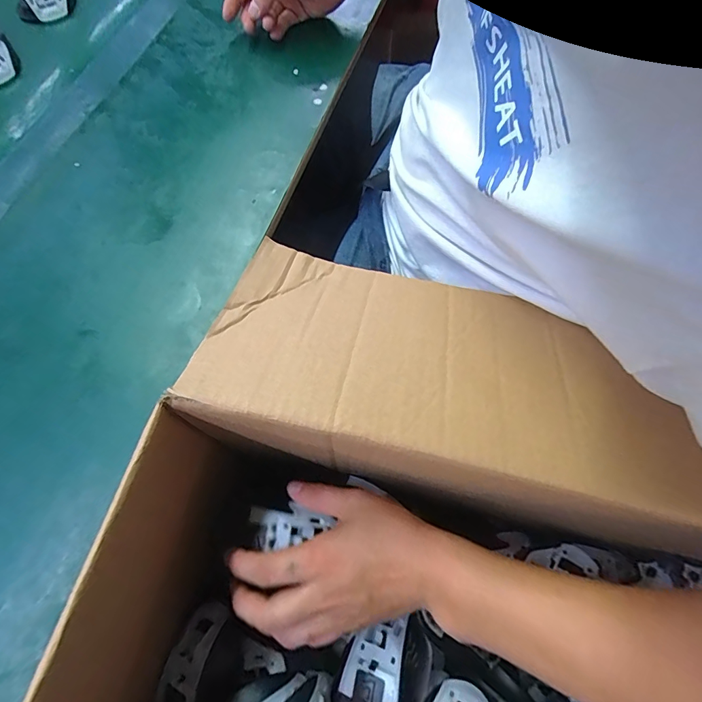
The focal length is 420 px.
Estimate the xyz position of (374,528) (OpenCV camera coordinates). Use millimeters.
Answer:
(17, 134, 343)

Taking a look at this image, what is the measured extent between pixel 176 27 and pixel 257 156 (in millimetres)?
227

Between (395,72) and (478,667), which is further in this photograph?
(395,72)

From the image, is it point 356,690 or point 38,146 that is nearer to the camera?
point 356,690

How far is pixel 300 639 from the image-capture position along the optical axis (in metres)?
0.338

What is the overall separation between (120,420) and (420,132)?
14.31 inches

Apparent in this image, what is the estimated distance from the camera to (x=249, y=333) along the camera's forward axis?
323 mm

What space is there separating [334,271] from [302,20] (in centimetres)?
37.6

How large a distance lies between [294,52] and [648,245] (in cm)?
48.7

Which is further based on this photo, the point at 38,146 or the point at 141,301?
the point at 38,146

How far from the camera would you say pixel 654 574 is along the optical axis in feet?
1.376

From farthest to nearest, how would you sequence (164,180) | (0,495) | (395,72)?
(395,72)
(164,180)
(0,495)

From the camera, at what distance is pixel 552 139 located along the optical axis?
223 mm

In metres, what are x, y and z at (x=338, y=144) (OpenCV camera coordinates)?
(-0.019, -0.290, 0.564)

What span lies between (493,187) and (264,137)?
30.5 centimetres

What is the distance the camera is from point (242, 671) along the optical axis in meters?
0.392

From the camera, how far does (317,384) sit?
29.0 cm

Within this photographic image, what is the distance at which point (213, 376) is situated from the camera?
289 millimetres

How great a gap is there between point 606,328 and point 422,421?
0.121 m

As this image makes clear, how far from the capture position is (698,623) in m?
0.237

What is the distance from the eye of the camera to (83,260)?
383 millimetres

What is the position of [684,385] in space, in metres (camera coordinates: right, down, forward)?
(0.167, 0.016, 0.222)

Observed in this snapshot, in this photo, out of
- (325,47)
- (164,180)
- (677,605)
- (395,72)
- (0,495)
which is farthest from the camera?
(395,72)
